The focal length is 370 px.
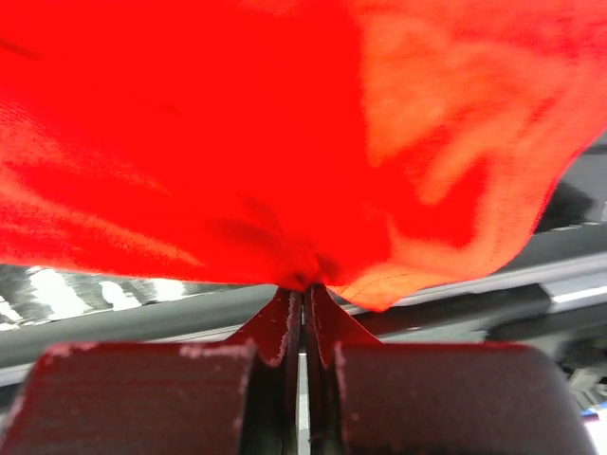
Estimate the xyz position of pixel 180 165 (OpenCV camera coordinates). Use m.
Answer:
(-0.035, -0.018, 0.102)

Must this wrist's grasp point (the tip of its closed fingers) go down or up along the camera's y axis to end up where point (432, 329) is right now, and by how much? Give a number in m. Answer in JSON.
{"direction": "down", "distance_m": 0.024}

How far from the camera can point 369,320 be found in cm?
16.2

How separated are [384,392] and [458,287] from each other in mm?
155

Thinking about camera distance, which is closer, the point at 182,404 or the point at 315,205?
the point at 182,404

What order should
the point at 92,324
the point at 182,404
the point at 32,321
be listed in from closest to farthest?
the point at 182,404
the point at 32,321
the point at 92,324

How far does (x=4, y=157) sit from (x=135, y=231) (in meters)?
0.035

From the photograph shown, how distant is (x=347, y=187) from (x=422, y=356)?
8.9cm

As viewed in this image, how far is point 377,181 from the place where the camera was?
120mm

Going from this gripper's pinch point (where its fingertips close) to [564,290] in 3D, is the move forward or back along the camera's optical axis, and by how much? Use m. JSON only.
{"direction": "forward", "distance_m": 0.023}

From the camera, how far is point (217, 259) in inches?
4.64

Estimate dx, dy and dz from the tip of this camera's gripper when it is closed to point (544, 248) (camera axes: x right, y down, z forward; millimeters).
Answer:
(108, -12, 16)

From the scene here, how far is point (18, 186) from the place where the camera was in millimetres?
94

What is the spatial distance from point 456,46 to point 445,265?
0.245 feet

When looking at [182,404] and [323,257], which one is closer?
[182,404]

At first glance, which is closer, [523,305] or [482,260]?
[482,260]

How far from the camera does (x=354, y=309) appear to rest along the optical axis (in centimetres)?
16.2

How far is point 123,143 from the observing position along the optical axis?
0.313ft

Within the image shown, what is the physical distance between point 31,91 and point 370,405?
9.9cm

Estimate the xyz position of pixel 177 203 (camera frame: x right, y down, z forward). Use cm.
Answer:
(-3.8, -0.8, 10.8)

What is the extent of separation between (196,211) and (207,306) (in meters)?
0.049

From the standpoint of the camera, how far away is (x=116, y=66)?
0.284ft

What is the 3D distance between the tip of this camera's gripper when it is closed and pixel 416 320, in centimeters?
5.5

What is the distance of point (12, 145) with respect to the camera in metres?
0.088

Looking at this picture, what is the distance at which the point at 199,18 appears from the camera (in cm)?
8.3

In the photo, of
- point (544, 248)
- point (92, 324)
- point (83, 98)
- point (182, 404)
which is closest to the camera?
point (182, 404)

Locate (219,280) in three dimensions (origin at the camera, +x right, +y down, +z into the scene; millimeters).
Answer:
(-29, 16, 121)
